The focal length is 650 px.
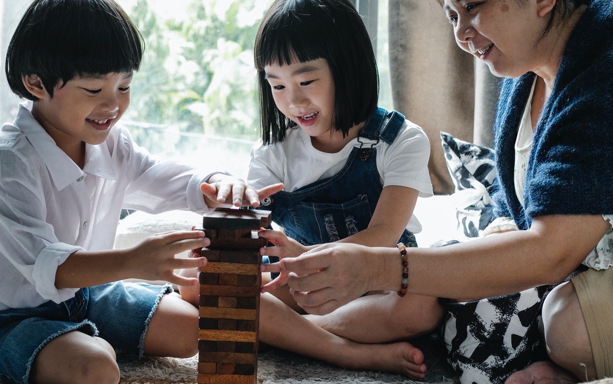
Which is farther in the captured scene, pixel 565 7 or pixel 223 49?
pixel 223 49

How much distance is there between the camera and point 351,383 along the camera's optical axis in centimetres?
118

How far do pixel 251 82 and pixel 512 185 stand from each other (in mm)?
1412

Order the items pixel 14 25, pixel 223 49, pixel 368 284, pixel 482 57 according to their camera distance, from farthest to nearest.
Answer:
1. pixel 223 49
2. pixel 14 25
3. pixel 482 57
4. pixel 368 284

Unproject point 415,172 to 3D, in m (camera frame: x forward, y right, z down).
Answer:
(1.40, 0.24, -0.04)

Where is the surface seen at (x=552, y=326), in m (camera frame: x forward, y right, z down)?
(1.13, 0.43, 0.23)

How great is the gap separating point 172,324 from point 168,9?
5.03 feet

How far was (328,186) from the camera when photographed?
4.90ft

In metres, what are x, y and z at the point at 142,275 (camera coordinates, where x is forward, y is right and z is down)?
(1.04, -0.26, 0.13)

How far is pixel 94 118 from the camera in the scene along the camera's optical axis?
4.11 ft

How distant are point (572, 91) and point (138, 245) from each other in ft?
2.47

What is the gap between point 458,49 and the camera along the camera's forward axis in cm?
233

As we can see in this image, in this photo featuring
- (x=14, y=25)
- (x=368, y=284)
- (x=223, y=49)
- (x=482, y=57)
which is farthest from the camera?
(x=223, y=49)

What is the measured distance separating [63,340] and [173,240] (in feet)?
0.98

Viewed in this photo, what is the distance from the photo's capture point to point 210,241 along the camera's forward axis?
977 millimetres

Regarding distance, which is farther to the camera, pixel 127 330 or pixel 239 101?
pixel 239 101

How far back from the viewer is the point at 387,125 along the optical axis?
58.3 inches

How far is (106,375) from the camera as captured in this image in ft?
3.58

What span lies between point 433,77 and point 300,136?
932 millimetres

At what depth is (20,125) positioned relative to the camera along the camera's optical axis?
49.0 inches

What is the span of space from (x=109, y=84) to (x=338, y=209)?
22.4 inches

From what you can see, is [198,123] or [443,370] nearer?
[443,370]

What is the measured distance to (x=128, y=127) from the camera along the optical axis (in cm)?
252
